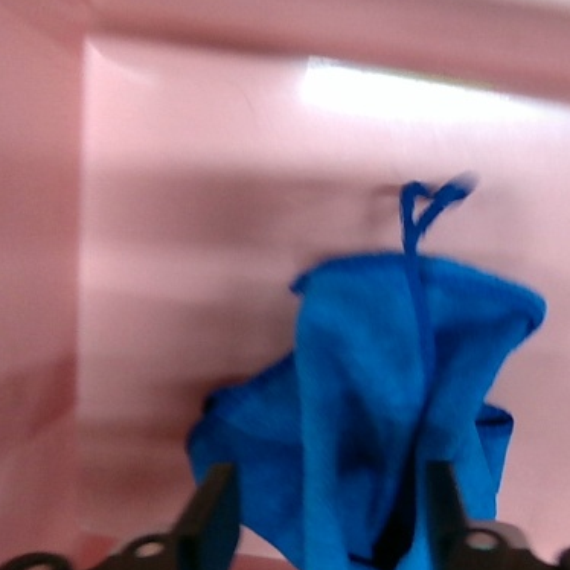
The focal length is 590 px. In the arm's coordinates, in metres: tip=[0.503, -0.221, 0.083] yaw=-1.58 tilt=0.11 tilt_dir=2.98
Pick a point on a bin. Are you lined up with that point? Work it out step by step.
Bin: pixel (144, 115)
Spot straight below the gripper: (336, 439)
Offset right in the image ≈ -0.074 m
Offset up in the image ≈ 0.105 m
Image right, in the arm's axes = (cos(yaw), sin(yaw)) = (cos(-1.58), sin(-1.58)) = (-0.009, -1.000)
Image up, in the arm's axes = (-sin(yaw), cos(yaw)) = (1.000, -0.009)
Move = offset right × image right + offset up × image up = -0.074 × (-0.009, -1.000) + 0.105 × (1.000, -0.009) = (0.106, 0.073) m
Target = tip + move = (0.503, -0.221) + (0.106, 0.073) = (0.609, -0.148) m
Length of the move = √(0.106² + 0.073²) = 0.129 m
Lined up (within 0.02 m)? 0.129 ≥ 0.02, so no
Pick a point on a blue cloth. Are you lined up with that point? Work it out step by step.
Blue cloth: pixel (404, 336)
Spot straight below the gripper: (336, 439)
Offset right in the image ≈ 0.022 m
Offset up in the image ≈ 0.030 m
Image right, in the arm's axes = (cos(yaw), sin(yaw)) = (cos(-1.58), sin(-1.58)) = (-0.009, -1.000)
Image up, in the arm's axes = (-sin(yaw), cos(yaw)) = (1.000, -0.009)
Move = offset right × image right + offset up × image up = 0.022 × (-0.009, -1.000) + 0.030 × (1.000, -0.009) = (0.030, -0.022) m
Target = tip + move = (0.503, -0.221) + (0.030, -0.022) = (0.533, -0.243) m
Length of the move = √(0.030² + (-0.022)²) = 0.037 m
Lined up (within 0.02 m)? 0.037 ≥ 0.02, so no
